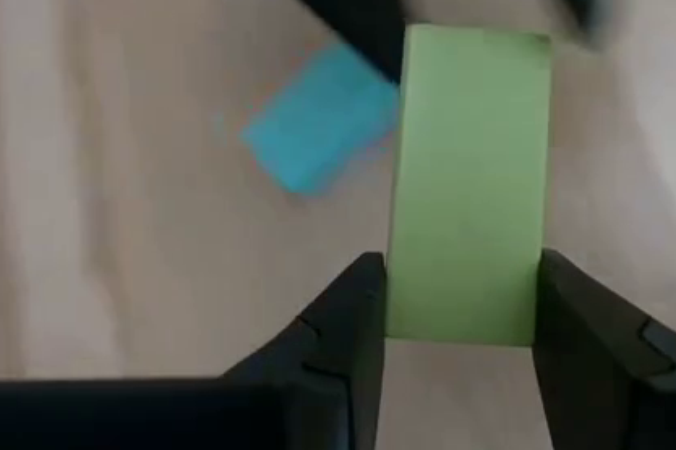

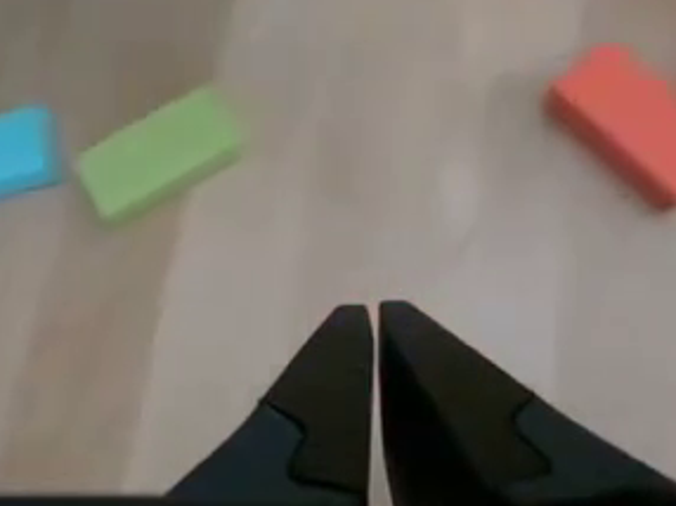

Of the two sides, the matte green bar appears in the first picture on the right.
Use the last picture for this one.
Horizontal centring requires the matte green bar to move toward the right.
